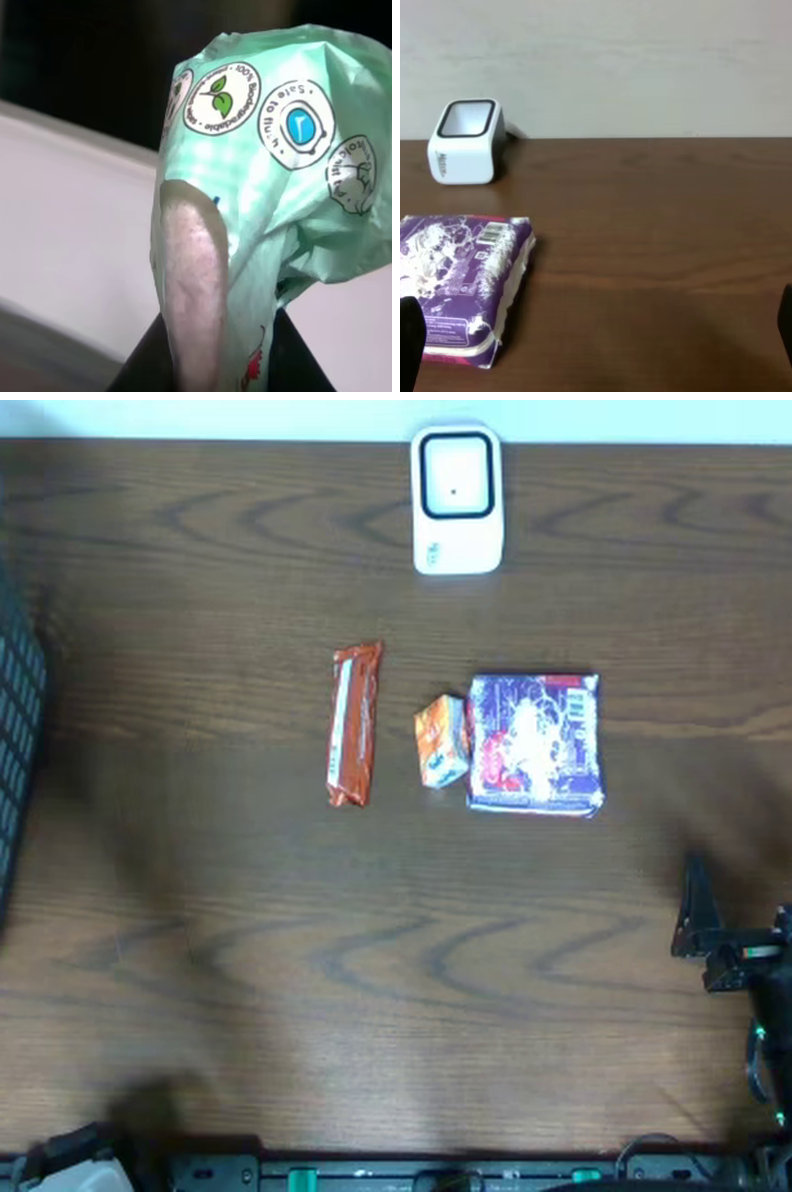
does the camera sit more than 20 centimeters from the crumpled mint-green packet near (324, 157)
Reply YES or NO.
NO.

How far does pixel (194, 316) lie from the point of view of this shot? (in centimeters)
7.0 centimeters.

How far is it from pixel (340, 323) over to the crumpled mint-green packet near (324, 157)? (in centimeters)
50.9 centimeters.

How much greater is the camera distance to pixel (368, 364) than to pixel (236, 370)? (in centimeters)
46.3 centimeters.

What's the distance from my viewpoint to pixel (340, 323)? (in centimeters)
52.9 centimeters.

